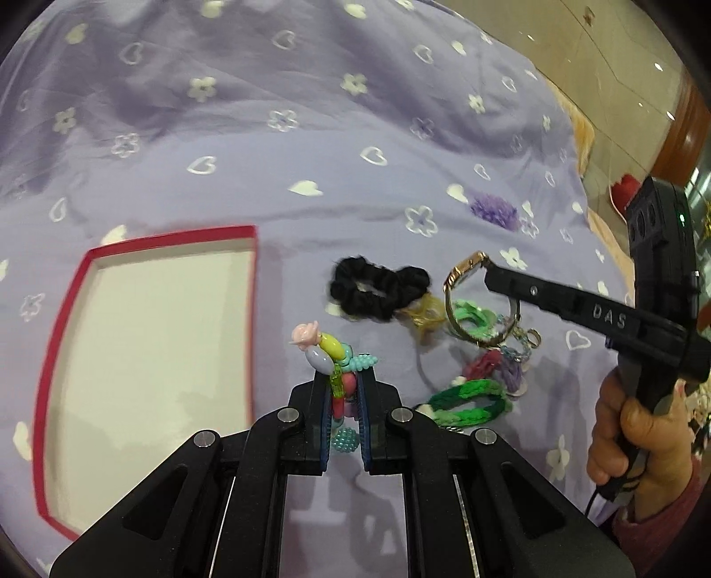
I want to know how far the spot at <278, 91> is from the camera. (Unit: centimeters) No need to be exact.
Approx. 33 cm
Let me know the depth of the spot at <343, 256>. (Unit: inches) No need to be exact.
Approx. 10 in
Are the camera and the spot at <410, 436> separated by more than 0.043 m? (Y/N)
Y
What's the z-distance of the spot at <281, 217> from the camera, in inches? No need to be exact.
Approx. 11 in
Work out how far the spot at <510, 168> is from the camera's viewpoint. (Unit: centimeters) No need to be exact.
Approx. 47 cm
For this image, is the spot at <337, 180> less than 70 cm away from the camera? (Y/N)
Y
